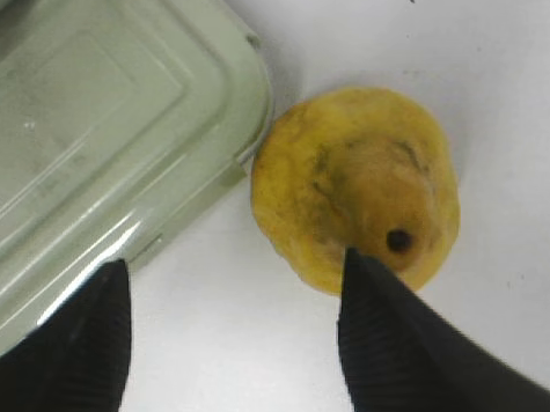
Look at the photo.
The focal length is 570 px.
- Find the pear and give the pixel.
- (354, 181)
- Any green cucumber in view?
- no
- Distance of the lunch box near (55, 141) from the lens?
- 17.6cm
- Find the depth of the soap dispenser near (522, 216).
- I don't see the soap dispenser anywhere in the frame.
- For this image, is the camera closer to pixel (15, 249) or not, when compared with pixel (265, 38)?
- yes
